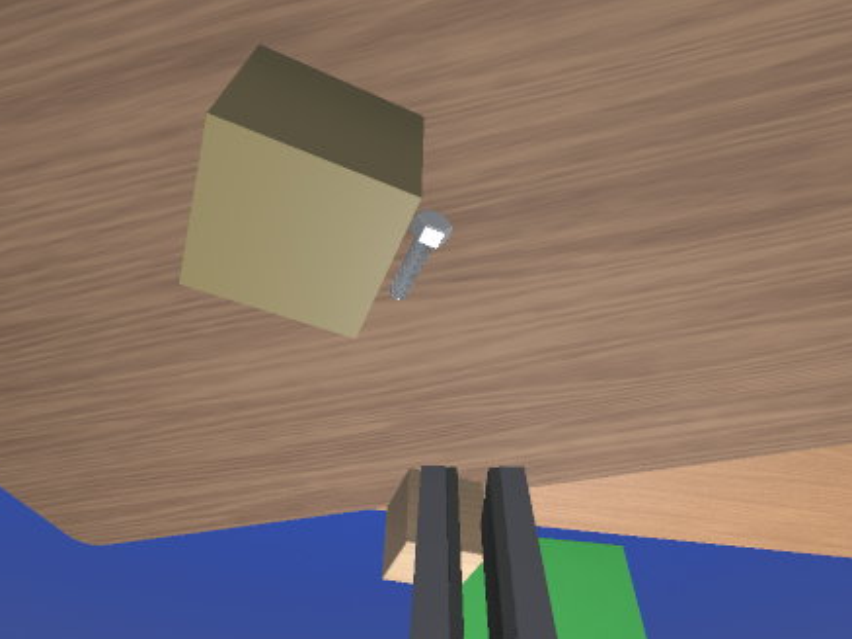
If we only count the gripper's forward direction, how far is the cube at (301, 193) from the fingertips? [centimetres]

6.6 centimetres

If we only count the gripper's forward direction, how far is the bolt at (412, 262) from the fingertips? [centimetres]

11.1 centimetres

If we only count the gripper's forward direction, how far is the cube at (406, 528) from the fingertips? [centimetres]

8.4 centimetres

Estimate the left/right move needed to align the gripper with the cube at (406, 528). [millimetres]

left by 22 millimetres

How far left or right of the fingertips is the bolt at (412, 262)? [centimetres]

left by 1.6 centimetres

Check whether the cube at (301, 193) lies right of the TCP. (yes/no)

no

